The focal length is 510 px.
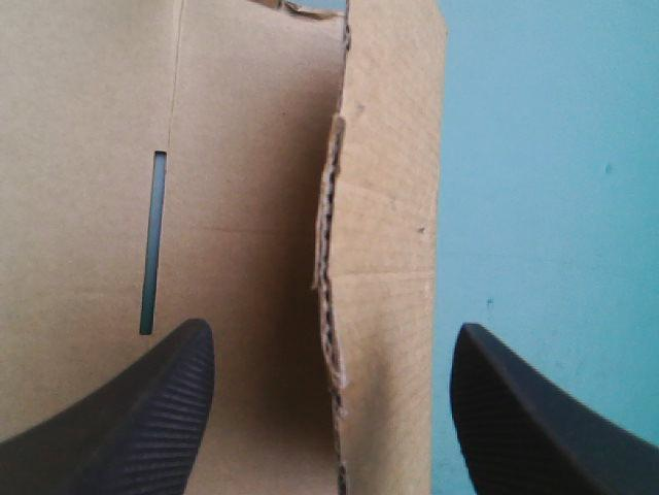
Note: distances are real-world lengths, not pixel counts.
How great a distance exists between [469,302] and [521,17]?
0.402 ft

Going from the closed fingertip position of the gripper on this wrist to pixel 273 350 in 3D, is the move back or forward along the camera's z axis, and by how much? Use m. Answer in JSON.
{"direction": "forward", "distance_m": 0.056}

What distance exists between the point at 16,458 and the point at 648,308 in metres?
0.25

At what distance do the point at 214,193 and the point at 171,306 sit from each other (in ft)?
0.13

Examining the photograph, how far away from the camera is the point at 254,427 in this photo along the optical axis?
0.17 m

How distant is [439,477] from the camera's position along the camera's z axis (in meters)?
0.19

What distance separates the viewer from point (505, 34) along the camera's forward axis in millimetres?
214

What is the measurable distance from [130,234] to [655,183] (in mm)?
228

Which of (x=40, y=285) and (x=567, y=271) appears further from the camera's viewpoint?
(x=567, y=271)

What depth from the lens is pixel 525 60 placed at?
21.7cm

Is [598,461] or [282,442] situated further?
[282,442]

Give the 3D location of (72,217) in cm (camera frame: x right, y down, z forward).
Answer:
(-8.0, -0.2, 16.0)

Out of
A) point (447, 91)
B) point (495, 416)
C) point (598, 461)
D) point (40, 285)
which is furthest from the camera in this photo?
point (447, 91)

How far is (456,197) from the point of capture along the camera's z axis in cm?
20.3

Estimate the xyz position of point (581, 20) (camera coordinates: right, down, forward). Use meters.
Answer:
(0.112, -0.090, 0.227)

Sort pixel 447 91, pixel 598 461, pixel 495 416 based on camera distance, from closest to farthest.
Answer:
pixel 598 461 → pixel 495 416 → pixel 447 91

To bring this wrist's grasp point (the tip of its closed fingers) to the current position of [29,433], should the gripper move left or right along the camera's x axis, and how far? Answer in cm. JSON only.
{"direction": "left", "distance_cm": 4.4}

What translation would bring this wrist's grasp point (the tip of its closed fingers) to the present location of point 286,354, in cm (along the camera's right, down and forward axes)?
(-1.6, 1.4, 5.7)

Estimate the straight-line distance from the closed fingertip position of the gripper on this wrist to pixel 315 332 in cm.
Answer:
6.1

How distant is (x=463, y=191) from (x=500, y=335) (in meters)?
0.06

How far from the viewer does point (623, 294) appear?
0.23 metres

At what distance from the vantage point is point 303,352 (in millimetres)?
181

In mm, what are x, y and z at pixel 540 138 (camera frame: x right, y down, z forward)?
(90, -36, 218)

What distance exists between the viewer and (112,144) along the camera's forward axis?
0.542 ft

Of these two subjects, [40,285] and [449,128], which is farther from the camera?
[449,128]

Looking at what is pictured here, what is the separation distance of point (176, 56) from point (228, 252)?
6.8 centimetres

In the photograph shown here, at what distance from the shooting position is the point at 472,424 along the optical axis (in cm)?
10.7
